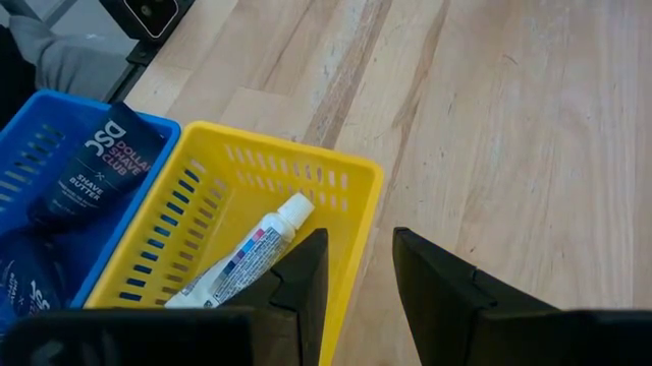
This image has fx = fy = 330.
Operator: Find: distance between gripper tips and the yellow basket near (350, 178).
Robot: Around 0.068 meters to the yellow basket near (350, 178).
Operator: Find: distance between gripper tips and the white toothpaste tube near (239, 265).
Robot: Around 0.098 meters to the white toothpaste tube near (239, 265).
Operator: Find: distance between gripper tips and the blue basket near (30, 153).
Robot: Around 0.225 meters to the blue basket near (30, 153).
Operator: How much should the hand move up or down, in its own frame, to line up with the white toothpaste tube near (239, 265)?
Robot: The up/down offset of the white toothpaste tube near (239, 265) from the tool axis, in the gripper's frame, is 0.050 meters down.
